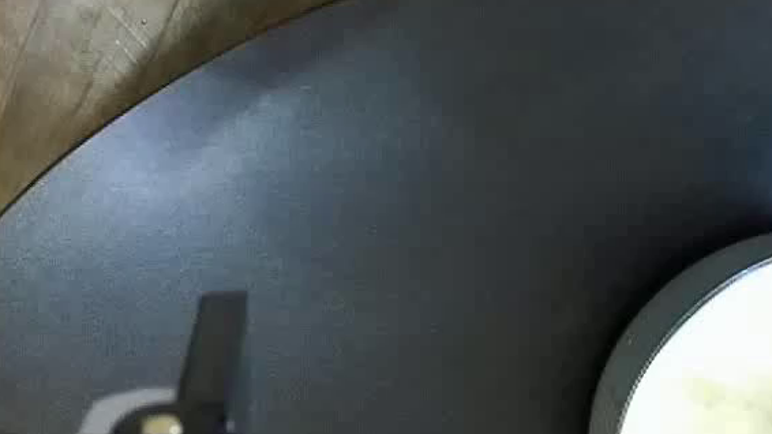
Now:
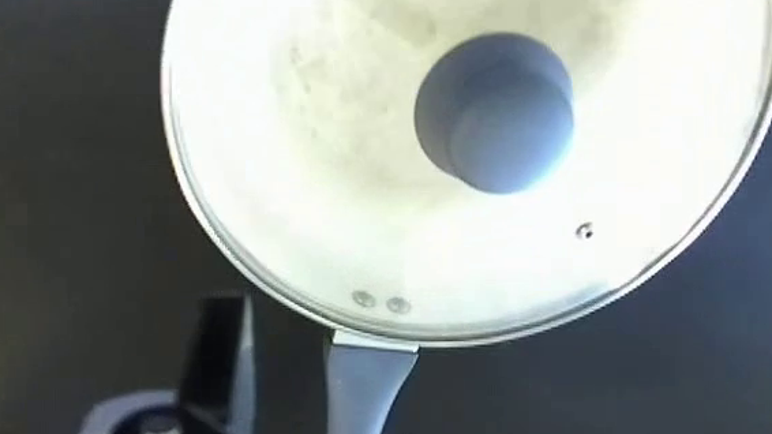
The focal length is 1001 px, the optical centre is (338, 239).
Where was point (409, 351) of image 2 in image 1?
out of view
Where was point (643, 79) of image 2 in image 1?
out of view
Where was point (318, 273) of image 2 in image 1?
out of view
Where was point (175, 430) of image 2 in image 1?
on the gripper
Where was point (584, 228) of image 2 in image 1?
out of view
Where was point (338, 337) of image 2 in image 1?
out of view
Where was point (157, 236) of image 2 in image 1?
out of view
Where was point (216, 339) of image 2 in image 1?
on the gripper
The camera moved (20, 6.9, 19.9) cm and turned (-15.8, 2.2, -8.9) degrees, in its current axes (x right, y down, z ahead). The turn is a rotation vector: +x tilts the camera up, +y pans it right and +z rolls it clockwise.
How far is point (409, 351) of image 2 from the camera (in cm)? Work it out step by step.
Same point in image 1: out of view, so can't triangulate
Depth: about 52.3 cm
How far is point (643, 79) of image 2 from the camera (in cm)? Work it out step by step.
Same point in image 1: out of view, so can't triangulate
Depth: about 50.2 cm
